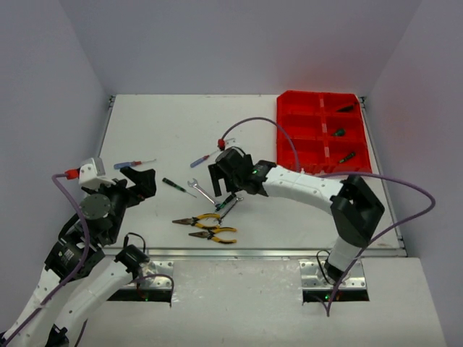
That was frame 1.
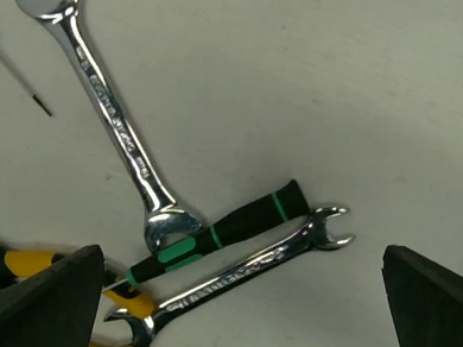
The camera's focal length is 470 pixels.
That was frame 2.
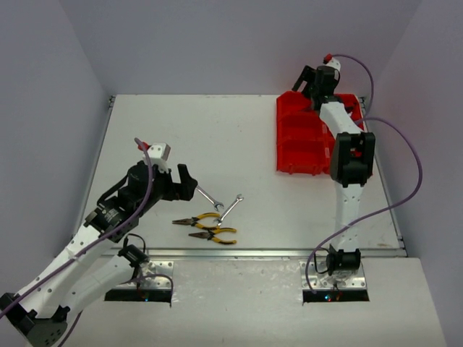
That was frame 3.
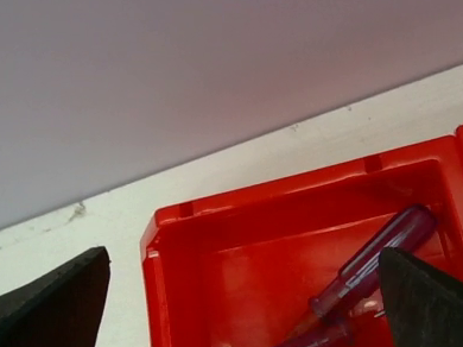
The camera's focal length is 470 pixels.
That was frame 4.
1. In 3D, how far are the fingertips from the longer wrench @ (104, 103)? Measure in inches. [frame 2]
4.9 in.
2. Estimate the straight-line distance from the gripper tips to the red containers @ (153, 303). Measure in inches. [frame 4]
4.8 in.
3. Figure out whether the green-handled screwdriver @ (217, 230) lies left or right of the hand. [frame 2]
Left.
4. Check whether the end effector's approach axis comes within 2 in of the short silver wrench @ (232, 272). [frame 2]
No.
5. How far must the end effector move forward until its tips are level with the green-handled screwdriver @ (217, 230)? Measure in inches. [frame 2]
2.1 in.
